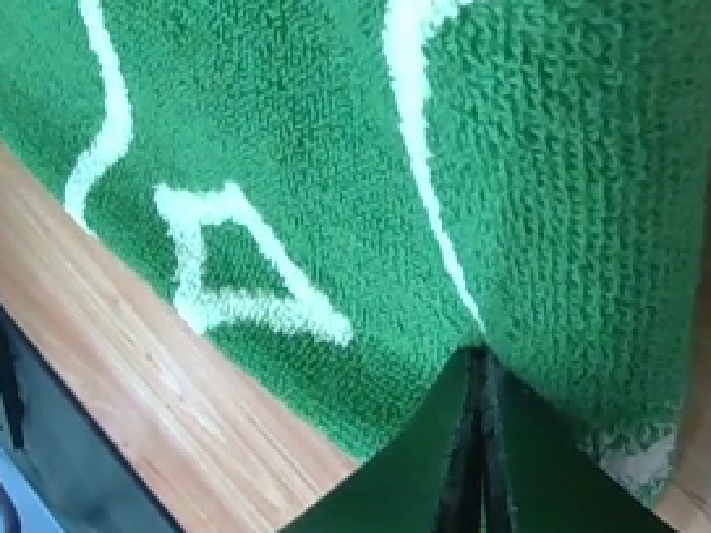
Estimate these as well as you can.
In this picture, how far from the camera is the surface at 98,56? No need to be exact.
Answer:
Roughly 0.18 m.
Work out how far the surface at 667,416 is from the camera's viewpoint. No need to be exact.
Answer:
Roughly 0.12 m.
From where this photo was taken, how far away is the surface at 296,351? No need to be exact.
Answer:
Roughly 0.17 m.
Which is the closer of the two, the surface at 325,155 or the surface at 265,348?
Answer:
The surface at 325,155.
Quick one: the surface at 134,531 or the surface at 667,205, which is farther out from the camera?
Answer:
The surface at 134,531.
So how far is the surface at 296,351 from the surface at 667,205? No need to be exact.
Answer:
Roughly 0.09 m.
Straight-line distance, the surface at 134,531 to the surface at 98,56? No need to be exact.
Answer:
Roughly 0.24 m.
